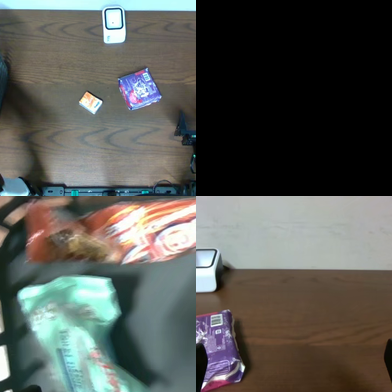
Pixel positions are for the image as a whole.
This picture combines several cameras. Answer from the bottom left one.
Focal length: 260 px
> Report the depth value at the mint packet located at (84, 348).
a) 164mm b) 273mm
a) 164mm
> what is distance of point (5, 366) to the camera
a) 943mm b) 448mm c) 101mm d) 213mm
d) 213mm
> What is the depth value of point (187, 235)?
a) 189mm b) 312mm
a) 189mm
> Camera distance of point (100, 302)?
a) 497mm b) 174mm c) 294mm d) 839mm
b) 174mm
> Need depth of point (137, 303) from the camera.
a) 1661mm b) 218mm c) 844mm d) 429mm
b) 218mm
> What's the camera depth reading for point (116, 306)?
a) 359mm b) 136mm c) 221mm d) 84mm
c) 221mm
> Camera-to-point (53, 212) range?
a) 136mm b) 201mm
b) 201mm
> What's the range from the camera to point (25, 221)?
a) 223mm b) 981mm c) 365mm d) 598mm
a) 223mm
